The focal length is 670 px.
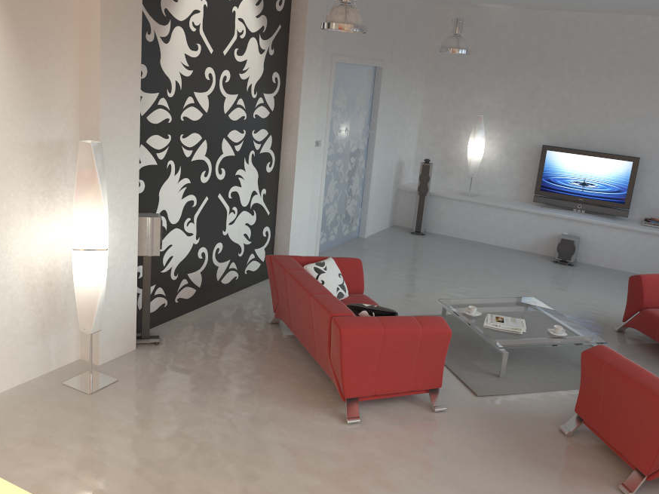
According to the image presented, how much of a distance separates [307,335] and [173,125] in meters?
2.13

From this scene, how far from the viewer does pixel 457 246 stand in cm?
994

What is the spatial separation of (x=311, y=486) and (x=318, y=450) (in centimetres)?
38

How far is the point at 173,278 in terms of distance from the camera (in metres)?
6.16

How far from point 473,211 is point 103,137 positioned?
6680mm

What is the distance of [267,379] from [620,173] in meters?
6.65

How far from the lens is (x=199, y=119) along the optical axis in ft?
19.8

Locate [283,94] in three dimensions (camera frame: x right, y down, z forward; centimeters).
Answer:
(-50, -164, 718)

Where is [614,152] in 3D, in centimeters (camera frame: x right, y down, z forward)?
(418, -138, 973)

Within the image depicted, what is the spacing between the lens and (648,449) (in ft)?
13.6

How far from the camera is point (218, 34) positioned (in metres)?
6.02

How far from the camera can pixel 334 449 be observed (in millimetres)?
4390

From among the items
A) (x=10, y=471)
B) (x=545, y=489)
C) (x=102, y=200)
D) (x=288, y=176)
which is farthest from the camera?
(x=288, y=176)

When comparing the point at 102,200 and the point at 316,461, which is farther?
the point at 102,200

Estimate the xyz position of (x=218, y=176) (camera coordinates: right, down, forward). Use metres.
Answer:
(-1.07, -0.68, 6.45)

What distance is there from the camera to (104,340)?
5.24 m

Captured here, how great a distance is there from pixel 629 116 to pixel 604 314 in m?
3.54

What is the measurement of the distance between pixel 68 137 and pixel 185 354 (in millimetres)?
1967

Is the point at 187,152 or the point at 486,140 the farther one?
the point at 486,140

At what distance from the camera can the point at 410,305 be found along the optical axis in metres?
7.22

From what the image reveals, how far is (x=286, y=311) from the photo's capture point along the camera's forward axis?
581 cm

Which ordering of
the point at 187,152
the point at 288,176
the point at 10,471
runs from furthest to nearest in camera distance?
the point at 288,176 → the point at 187,152 → the point at 10,471

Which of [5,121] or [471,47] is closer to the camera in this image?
[5,121]
